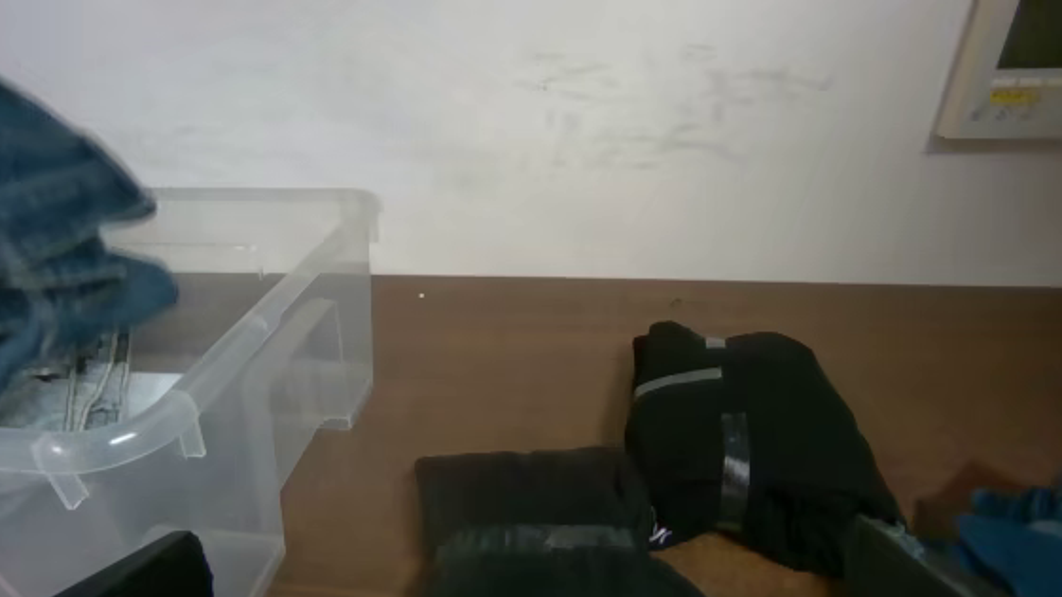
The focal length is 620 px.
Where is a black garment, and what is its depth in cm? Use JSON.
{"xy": [739, 398], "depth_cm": 34.1}
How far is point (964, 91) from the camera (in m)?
0.50
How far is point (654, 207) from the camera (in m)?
0.58
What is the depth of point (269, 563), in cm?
30.3
